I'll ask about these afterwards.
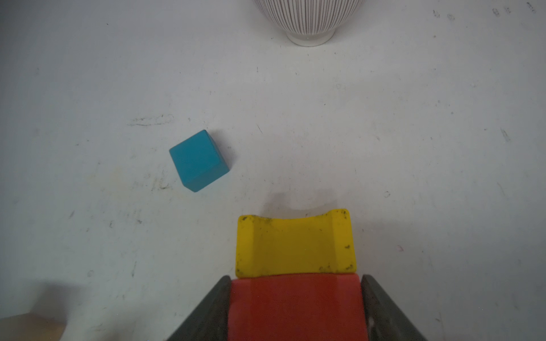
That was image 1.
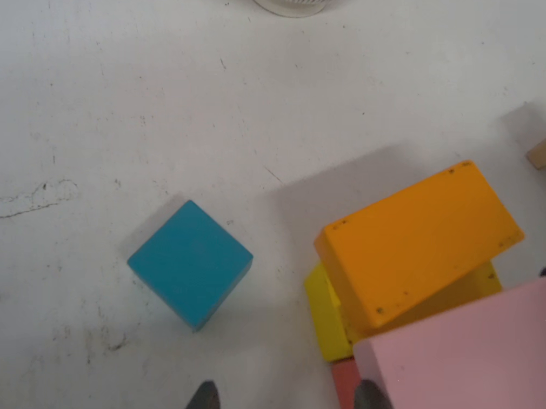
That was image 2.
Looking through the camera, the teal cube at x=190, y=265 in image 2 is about 12.0 centimetres away.
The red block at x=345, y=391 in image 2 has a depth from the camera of 11.8 centimetres.
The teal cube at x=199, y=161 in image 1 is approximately 3.0 centimetres in width.
